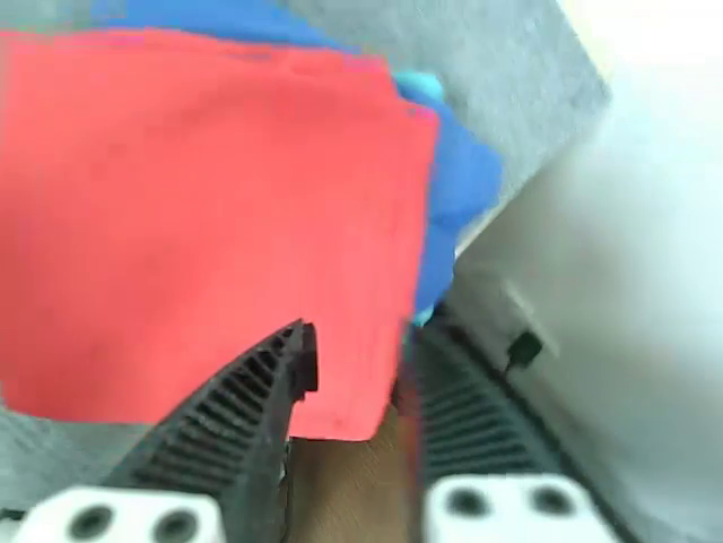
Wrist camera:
Query: what's the real distance point (388, 39) to point (537, 140)
Options: 2 inches | 5 inches
Result: 5 inches
Query: Need the closer of point (651, 212) and point (537, 140) to the camera.
Options: point (537, 140) | point (651, 212)
Result: point (537, 140)
Query: Let me know the depth of point (323, 98).
Options: 10 inches | 50 inches | 29 inches | 17 inches
Result: 10 inches
